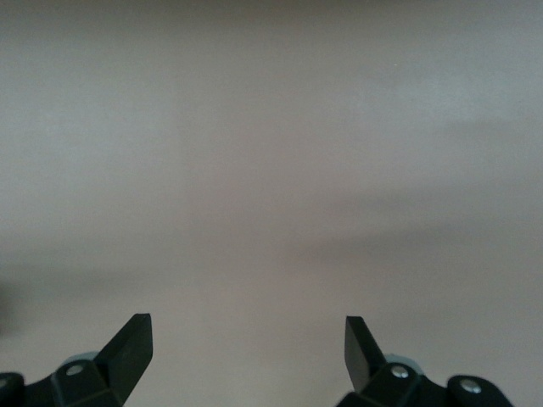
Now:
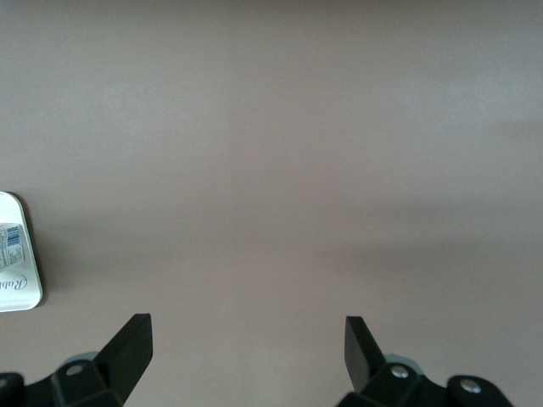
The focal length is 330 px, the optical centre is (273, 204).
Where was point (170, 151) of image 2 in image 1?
[118, 176]
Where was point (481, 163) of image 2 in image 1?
[435, 165]
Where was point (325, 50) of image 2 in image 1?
[271, 62]
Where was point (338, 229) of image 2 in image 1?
[300, 242]
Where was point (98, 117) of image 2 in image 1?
[36, 145]
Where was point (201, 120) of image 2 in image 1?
[149, 142]
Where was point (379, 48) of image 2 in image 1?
[326, 58]
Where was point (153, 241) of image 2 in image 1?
[109, 271]
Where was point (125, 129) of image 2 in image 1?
[68, 156]
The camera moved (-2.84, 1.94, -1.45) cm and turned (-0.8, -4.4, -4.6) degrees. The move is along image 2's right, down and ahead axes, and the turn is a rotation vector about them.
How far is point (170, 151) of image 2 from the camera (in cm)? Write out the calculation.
Same point in image 1: (118, 176)
Lens distortion: small
Without the rotation = (118, 176) rotated by (0.8, 4.4, 4.6) degrees = (150, 161)
Parallax in x = 150 - 170 = -20 px
Pixels from centre = 150 - 273 = -123 px
Depth = (focal length · move right - pixels from centre · move ahead) / parallax = (330 · (-2.84) - (-123) · (-1.45)) / (-20) = (-937.2 - 178.35) / (-20) = -1115.55 / (-20) = 55.8 cm
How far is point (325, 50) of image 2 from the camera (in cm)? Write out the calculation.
Same point in image 1: (271, 62)
Lens distortion: small
Without the rotation = (271, 62) rotated by (0.8, 4.4, 4.6) degrees = (308, 57)
Parallax in x = 308 - 325 = -17 px
Pixels from centre = 308 - 273 = 35 px
Depth = (focal length · move right - pixels from centre · move ahead) / parallax = (330 · (-2.84) - 35 · (-1.45)) / (-17) = (-937.2 - (-50.75)) / (-17) = -886.45 / (-17) = 52.1 cm
